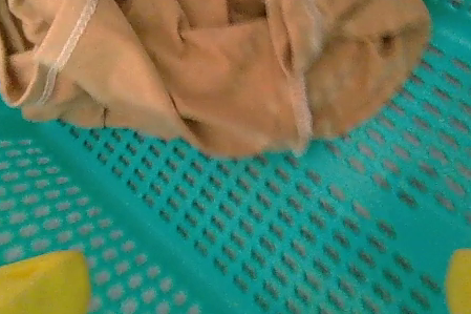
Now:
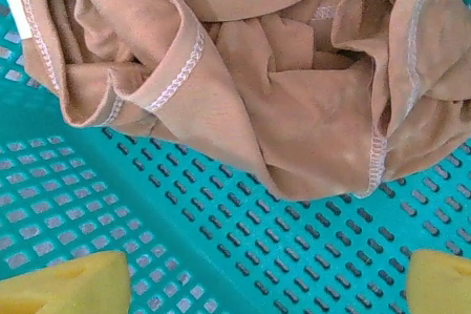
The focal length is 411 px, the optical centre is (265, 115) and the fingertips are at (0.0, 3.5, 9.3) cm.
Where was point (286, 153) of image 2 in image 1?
[205, 107]
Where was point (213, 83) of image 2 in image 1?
[113, 37]
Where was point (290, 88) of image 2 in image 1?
[201, 44]
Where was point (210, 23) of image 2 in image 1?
out of view
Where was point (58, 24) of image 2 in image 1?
[0, 20]
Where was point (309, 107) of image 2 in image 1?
[222, 59]
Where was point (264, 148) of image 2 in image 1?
[179, 102]
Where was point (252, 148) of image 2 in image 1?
[164, 102]
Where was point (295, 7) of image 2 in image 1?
out of view
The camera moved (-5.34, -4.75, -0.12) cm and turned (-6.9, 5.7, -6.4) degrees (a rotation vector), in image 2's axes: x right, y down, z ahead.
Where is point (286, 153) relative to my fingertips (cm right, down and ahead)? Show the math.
In image 1: (205, 107)
Lens distortion: small
With the camera's turn undone = (205, 107) rotated by (6.9, -5.7, 6.4) degrees = (166, 47)
Disparity in x = 166 - 286 = -120 px
Pixels from centre = 166 - 265 = -99 px
Depth = (focal length · move right - pixels from centre · move ahead) / disparity = (411 · (-5.34) - (-99) · (-0.12)) / (-120) = (-2194.74 - 11.88) / (-120) = -2206.62 / (-120) = 18.4 cm
Right of the camera = (x - centre x) · depth / focal length = (286 - 265) · 18.4 / 411 = 0.9 cm
Down from the camera = (y - centre y) · depth / focal length = (153 - 115) · 18.4 / 411 = 1.7 cm
Offset = (right, down, depth) - fingertips = (0.9, 1.7, 18.4) - (0.0, 3.5, 9.3) = (0.9, -1.8, 9.1) cm
Between the fingers? no
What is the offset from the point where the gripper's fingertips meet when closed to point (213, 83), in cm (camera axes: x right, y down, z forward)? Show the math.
In image 1: (113, 37)
Lens distortion: small
With the camera's turn undone = (113, 37) rotated by (6.9, -5.7, 6.4) degrees = (72, -41)
Disparity in x = 72 - 213 = -141 px
Pixels from centre = 72 - 265 = -193 px
Depth = (focal length · move right - pixels from centre · move ahead) / disparity = (411 · (-5.34) - (-193) · (-0.12)) / (-141) = (-2194.74 - 23.16) / (-141) = -2217.9 / (-141) = 15.7 cm
Right of the camera = (x - centre x) · depth / focal length = (213 - 265) · 15.7 / 411 = -2.0 cm
Down from the camera = (y - centre y) · depth / focal length = (83 - 115) · 15.7 / 411 = -1.2 cm
Offset = (right, down, depth) - fingertips = (-2.0, -1.2, 15.7) - (0.0, 3.5, 9.3) = (-2.0, -4.7, 6.4) cm
Between the fingers? no
